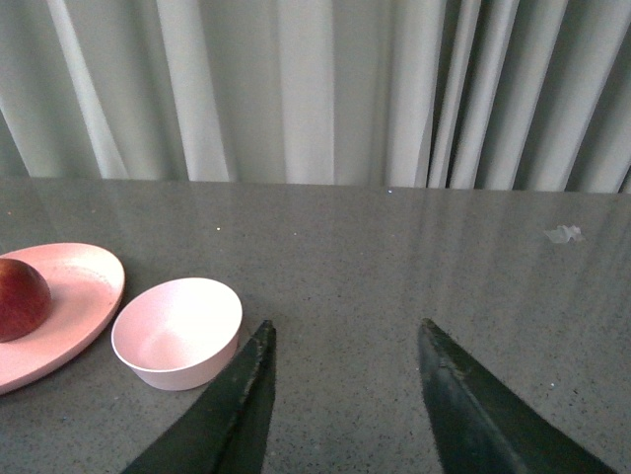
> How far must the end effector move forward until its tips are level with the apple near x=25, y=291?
I'd say 0.237m.
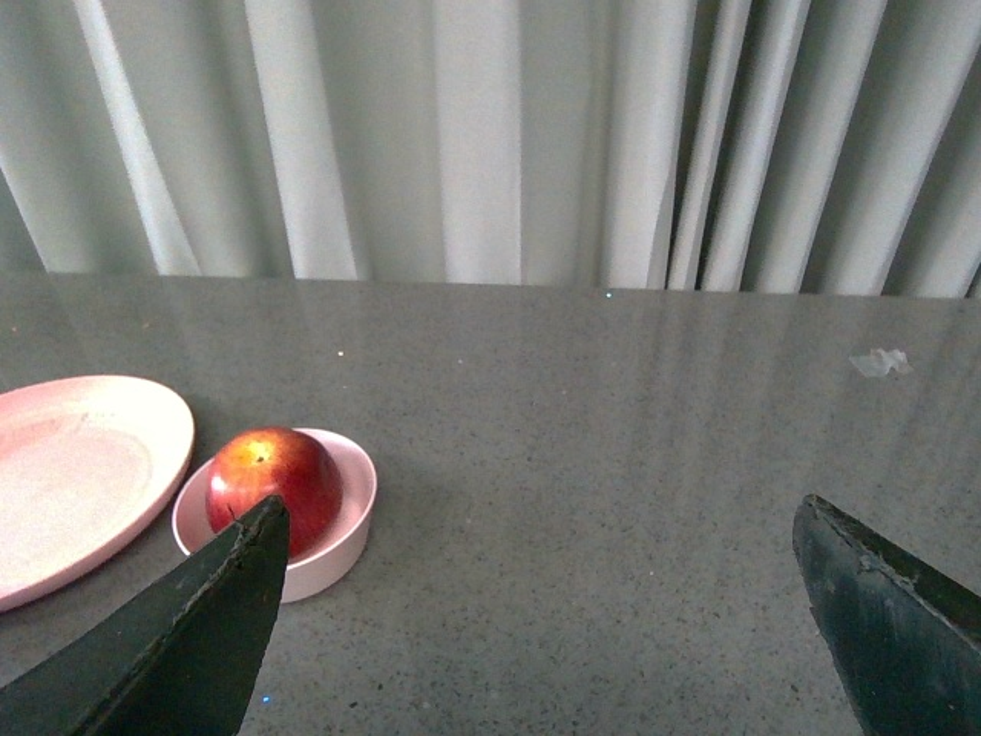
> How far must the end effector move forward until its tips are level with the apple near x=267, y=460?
I'd say 0.195m.
